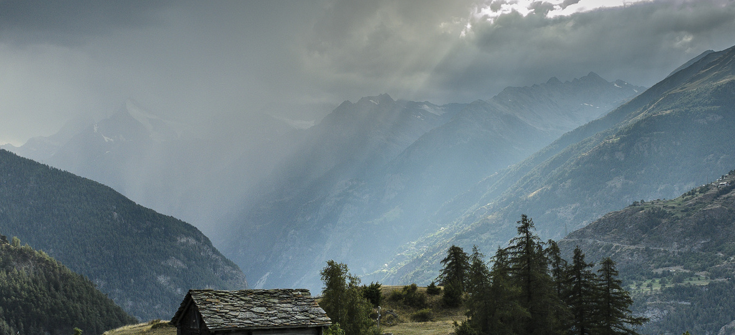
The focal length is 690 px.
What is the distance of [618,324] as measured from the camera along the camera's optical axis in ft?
253

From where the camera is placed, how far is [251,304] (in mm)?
36532

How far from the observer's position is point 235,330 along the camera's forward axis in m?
33.6

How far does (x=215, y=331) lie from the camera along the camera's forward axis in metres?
33.1

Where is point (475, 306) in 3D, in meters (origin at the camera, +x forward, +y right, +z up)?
(78.31, 12.46, -16.29)

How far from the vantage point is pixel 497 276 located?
78.3m

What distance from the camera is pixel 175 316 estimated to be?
38347mm

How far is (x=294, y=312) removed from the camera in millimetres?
36135

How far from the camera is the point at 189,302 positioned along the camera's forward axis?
3627cm

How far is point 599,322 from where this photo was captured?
77309mm
